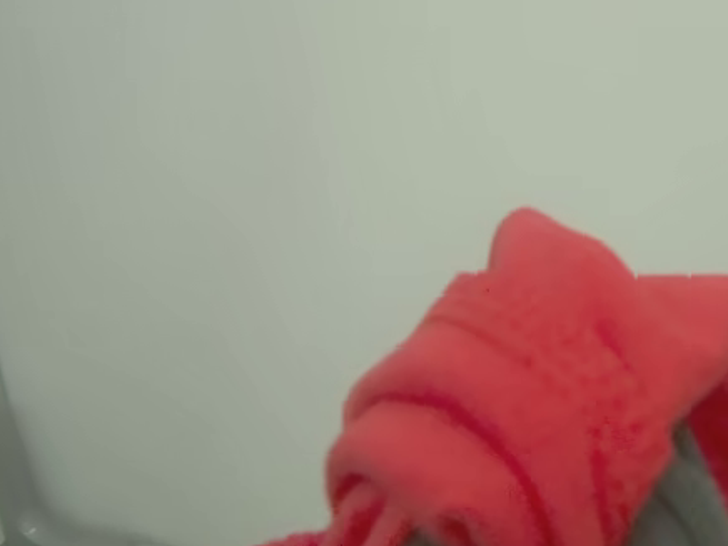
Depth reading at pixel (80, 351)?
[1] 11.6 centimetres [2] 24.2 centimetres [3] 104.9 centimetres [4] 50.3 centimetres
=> [3]
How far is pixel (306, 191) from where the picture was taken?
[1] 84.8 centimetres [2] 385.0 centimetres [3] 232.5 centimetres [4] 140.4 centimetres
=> [1]
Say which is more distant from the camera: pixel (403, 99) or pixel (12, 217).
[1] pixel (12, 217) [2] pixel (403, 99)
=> [1]
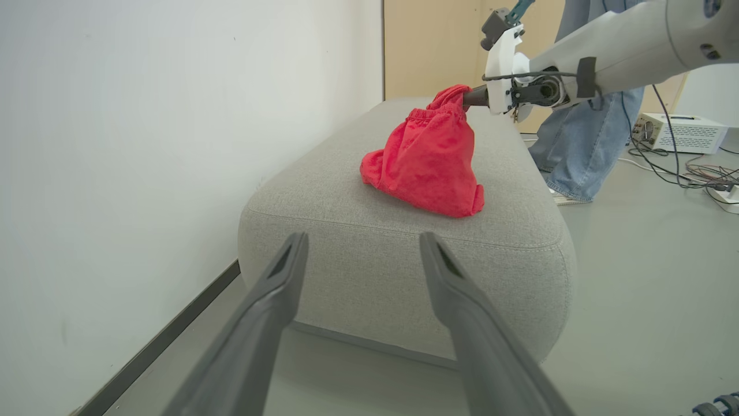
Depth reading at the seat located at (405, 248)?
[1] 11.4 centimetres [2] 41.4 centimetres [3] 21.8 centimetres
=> [2]
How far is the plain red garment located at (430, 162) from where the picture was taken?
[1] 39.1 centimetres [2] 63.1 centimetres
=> [1]
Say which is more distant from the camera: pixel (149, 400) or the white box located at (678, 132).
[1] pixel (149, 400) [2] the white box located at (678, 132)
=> [2]
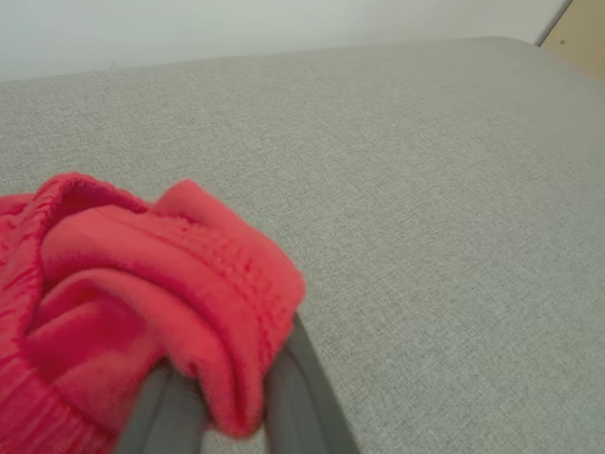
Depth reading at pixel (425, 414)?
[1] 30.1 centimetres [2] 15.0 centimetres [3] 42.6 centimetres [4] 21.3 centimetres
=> [4]
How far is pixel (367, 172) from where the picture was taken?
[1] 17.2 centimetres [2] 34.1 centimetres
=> [2]
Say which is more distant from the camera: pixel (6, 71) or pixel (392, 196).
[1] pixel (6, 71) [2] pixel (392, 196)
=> [1]
